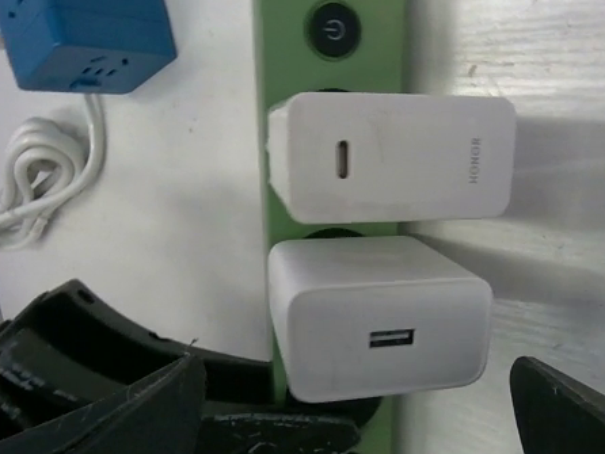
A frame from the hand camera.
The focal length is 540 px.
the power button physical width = 1.6 centimeters
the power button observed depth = 16.2 centimeters
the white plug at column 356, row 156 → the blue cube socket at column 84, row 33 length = 19.0 centimeters
